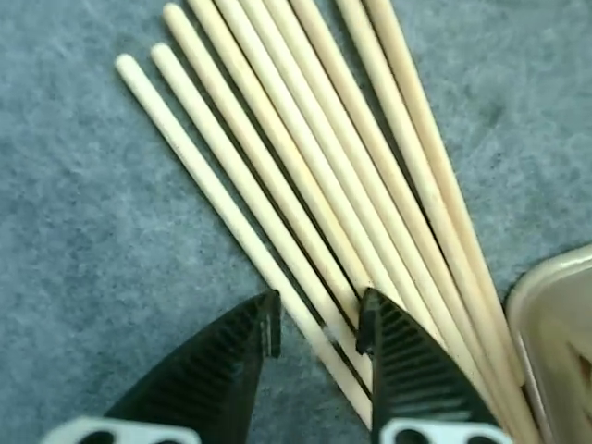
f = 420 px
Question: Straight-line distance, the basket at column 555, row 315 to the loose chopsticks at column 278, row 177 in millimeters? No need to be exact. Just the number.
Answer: 87

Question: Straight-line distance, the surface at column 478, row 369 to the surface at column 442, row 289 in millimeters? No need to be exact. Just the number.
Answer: 30

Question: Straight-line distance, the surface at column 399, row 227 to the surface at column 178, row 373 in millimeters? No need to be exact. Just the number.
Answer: 72

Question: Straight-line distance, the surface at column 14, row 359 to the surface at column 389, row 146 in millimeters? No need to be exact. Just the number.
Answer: 136

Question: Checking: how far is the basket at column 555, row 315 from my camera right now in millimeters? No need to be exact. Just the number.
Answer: 116

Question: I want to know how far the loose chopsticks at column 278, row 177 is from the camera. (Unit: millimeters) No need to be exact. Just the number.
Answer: 121

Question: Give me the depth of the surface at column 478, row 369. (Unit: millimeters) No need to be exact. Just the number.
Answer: 133

